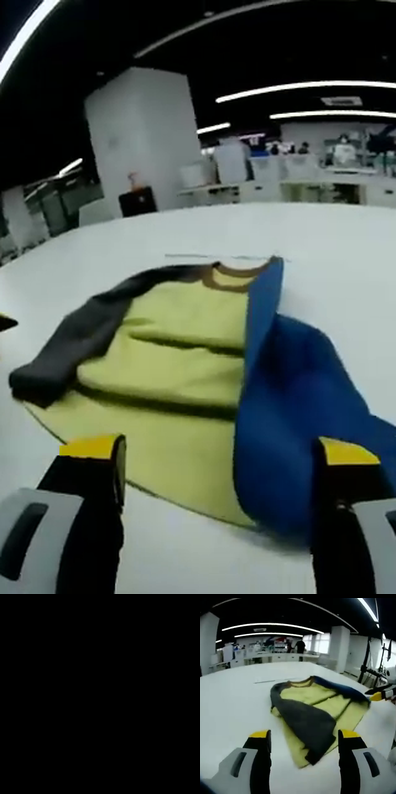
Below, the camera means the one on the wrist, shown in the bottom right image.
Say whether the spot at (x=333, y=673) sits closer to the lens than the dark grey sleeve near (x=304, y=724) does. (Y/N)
N

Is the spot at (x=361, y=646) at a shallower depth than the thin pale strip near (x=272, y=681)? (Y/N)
N

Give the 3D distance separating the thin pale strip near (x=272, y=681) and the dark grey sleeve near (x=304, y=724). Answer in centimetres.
33.9

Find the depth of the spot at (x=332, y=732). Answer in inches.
6.6

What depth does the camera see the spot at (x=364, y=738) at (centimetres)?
16.1

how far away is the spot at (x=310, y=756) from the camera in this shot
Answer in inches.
5.2

